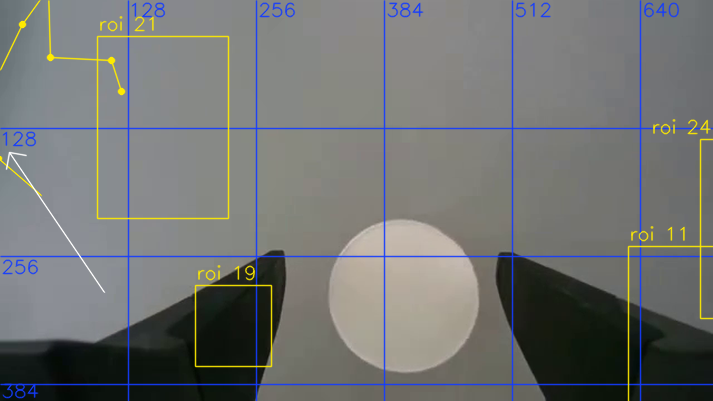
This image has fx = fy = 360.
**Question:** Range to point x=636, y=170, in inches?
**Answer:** 6.7 inches

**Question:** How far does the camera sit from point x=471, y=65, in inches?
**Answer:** 7.0 inches

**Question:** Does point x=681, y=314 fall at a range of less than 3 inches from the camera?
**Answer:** No

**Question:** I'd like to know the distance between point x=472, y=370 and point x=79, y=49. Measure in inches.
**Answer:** 10.2 inches

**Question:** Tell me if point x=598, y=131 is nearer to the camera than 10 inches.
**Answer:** Yes

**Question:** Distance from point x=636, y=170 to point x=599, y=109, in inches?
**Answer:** 1.3 inches

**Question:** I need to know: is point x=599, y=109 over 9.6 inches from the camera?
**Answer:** No

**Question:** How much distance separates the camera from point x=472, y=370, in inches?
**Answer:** 6.6 inches

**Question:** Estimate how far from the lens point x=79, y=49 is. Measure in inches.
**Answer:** 7.5 inches

